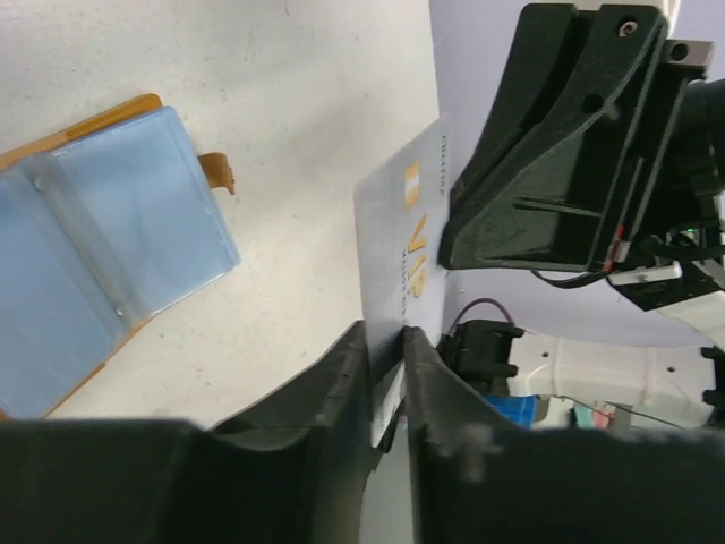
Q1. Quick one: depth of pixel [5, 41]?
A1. 8.3 inches.

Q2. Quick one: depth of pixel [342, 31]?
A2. 17.5 inches.

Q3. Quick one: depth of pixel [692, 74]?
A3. 7.0 inches.

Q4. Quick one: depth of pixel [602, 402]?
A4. 19.2 inches.

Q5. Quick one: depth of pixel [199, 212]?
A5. 10.8 inches.

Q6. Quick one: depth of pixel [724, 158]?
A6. 8.9 inches.

